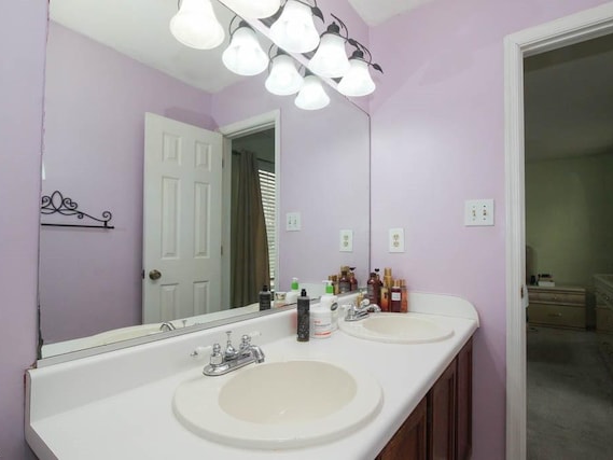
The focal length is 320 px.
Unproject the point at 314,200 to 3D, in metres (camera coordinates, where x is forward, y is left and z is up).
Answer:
(1.57, -0.04, 0.14)

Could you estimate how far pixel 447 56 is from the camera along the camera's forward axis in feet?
5.13

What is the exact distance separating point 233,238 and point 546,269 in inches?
203

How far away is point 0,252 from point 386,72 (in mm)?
1760

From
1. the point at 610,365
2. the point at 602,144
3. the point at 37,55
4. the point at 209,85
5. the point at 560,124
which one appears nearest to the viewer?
the point at 37,55

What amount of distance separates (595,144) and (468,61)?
3.81 metres

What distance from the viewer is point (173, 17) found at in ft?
3.08

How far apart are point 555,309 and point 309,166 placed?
4.51 m

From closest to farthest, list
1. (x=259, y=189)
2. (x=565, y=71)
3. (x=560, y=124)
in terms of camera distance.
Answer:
(x=259, y=189) < (x=565, y=71) < (x=560, y=124)

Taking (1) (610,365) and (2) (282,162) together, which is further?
(1) (610,365)

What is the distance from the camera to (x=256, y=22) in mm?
1195

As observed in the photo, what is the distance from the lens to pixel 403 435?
725mm

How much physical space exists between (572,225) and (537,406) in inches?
132

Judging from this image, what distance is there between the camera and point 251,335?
956 millimetres

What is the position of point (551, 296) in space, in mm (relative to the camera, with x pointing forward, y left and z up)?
(4358, -3271, -894)

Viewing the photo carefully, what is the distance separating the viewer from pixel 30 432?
58 cm

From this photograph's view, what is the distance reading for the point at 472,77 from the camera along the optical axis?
4.89 feet

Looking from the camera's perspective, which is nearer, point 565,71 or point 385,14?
point 385,14

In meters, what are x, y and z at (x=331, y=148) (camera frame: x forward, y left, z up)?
(1.68, -0.13, 0.42)

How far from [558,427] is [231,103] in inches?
103

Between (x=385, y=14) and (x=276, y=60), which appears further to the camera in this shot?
(x=385, y=14)

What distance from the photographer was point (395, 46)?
1.72 meters

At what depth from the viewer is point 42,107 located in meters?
0.65
